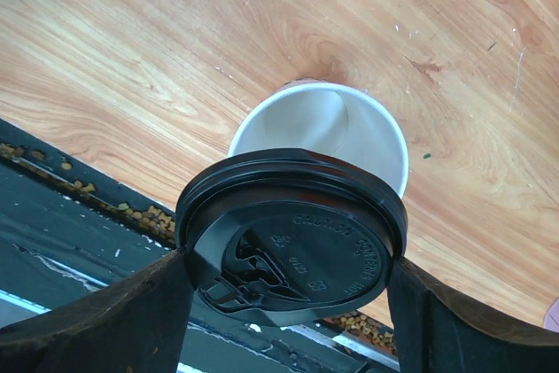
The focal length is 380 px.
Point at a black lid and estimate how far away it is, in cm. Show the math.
Position in the image: (291, 219)
Endpoints: (176, 237), (405, 237)
Apparent size = 405 - 176 = 229 px
Physical size ≈ 8.2 cm
Depth = focal length · physical size / apparent size = 380 · 8.2 / 229 = 13.6 cm
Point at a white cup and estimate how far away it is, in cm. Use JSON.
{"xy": [321, 117], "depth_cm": 24.8}
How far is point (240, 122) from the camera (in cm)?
28.1
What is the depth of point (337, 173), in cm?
12.3
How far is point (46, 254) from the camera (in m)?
0.32
